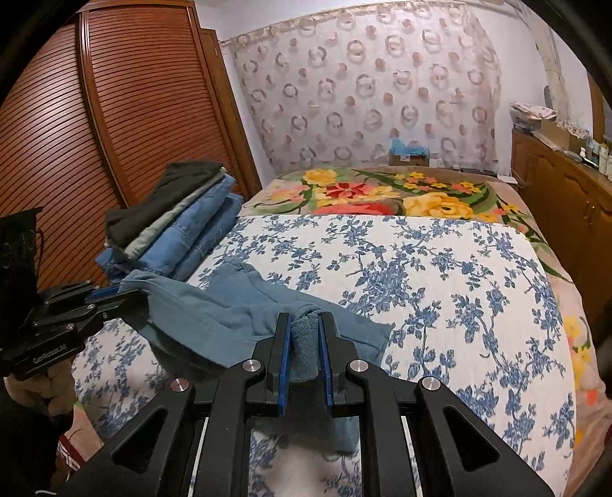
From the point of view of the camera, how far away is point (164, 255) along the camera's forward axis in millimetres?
300

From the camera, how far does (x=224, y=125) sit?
1098 millimetres

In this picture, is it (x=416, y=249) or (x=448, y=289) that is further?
(x=416, y=249)

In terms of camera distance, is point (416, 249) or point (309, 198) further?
point (309, 198)

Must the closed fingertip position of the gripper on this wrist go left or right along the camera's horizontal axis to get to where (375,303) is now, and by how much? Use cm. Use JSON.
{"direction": "right", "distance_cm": 7.1}

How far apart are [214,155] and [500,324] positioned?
124.8 centimetres

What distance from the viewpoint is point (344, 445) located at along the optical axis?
0.449 ft

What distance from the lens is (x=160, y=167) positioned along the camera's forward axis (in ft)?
2.601

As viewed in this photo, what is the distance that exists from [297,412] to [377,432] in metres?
0.139

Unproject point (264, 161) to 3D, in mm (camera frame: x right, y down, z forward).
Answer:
(-374, -955, 2164)

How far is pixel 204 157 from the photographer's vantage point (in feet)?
3.327

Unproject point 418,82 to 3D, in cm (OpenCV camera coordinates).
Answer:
(84.4, -132.2, 126.9)

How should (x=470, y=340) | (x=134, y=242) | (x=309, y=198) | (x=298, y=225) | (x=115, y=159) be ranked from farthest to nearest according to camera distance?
1. (x=309, y=198)
2. (x=115, y=159)
3. (x=298, y=225)
4. (x=134, y=242)
5. (x=470, y=340)

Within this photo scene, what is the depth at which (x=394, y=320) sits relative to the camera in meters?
0.214

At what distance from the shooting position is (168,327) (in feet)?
0.523

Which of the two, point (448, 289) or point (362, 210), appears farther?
point (362, 210)

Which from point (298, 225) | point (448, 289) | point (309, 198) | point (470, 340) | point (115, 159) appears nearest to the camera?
point (470, 340)

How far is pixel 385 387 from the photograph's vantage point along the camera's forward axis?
0.067 metres

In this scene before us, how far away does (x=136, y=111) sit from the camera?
619 mm

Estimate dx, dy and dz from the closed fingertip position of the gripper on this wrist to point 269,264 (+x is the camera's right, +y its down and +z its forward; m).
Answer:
(-0.049, -0.033, 0.199)

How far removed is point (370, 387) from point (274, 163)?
2.315 m

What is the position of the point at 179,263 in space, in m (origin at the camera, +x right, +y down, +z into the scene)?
(-0.184, 0.003, 0.328)

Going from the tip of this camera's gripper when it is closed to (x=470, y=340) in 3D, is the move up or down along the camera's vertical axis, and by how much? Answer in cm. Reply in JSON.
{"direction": "down", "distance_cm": 3.4}

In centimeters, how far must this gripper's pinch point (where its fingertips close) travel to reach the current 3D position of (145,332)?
13.3

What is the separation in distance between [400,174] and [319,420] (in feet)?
4.194

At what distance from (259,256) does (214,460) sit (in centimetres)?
31.7

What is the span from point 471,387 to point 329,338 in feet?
0.480
